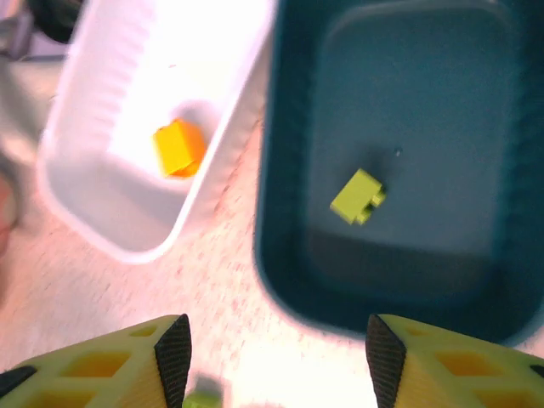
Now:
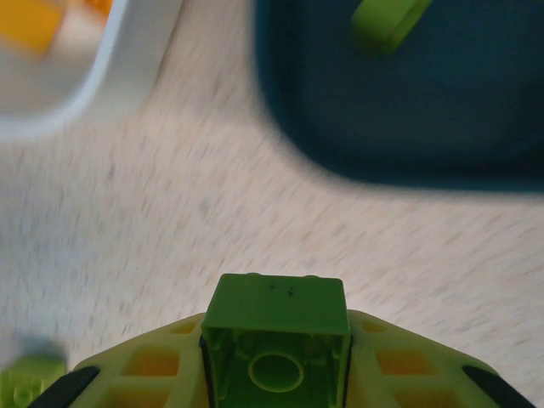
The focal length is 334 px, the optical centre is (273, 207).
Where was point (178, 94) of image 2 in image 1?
[225, 227]
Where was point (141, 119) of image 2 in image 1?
[201, 239]
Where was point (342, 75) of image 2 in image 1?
[330, 230]
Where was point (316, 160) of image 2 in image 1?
[285, 307]
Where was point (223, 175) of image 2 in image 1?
[248, 284]
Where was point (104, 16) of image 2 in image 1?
[186, 177]
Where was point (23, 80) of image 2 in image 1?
[136, 210]
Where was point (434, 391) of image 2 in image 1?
on the gripper
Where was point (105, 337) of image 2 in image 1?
hidden
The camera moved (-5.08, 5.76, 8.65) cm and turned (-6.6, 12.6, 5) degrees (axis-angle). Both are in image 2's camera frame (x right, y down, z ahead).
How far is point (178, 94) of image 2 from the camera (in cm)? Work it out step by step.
Same point in image 1: (225, 227)
Lens distortion: small
Corrected for the turn = (225, 227) rotated by (6.6, -12.6, -5) degrees = (147, 196)
Shift in y = 196 − 94 = 102 px
Pixels from centre = 196 − 207 = -11 px
Depth = (focal length × move down − pixels from centre × move ahead) / shift = (334 × 5.76 − (-11) × 8.65) / 102 = (1923.84 − (-95.15)) / 102 = 2018.99 / 102 = 19.8 cm
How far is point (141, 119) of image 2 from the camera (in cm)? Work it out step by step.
Same point in image 1: (201, 239)
Lens distortion: small
Corrected for the turn = (201, 239) rotated by (6.6, -12.6, -5) degrees = (121, 211)
Shift in y = 211 − 119 = 92 px
Pixels from centre = 211 − 207 = 4 px
Depth = (focal length × move down − pixels from centre × move ahead) / shift = (334 × 5.76 − 4 × 8.65) / 92 = (1923.84 − 34.6) / 92 = 1889.24 / 92 = 20.5 cm
